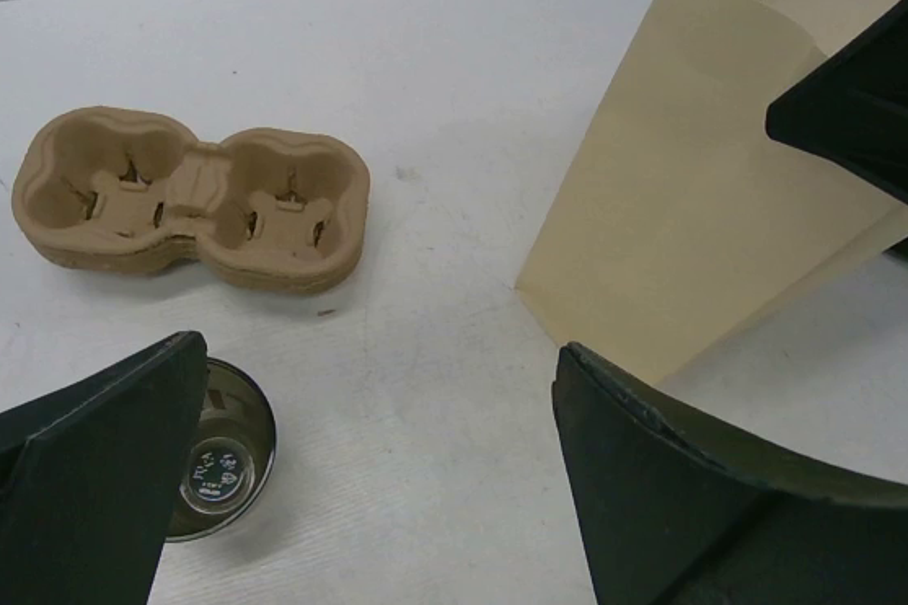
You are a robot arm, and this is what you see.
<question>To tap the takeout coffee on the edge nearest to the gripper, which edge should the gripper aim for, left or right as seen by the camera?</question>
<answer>Right</answer>
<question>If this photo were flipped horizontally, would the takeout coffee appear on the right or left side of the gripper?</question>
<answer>Right</answer>
